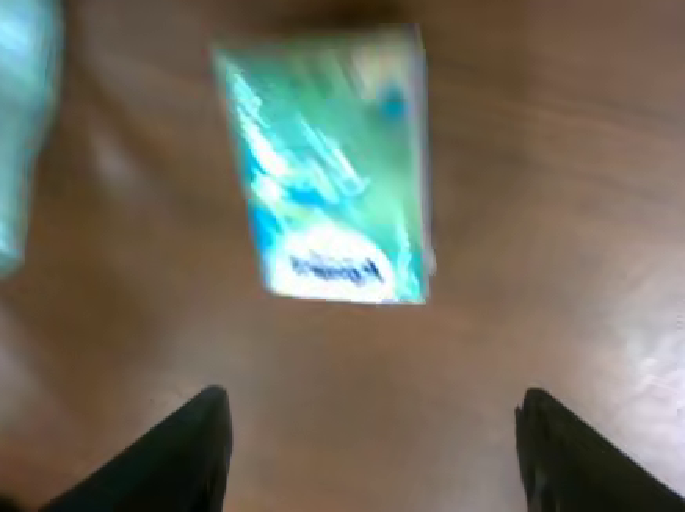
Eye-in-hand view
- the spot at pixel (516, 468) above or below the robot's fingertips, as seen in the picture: below
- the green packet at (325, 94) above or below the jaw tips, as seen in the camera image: above
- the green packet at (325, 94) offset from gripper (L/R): left: 1.2 centimeters
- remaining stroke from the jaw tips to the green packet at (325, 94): 5.6 centimeters
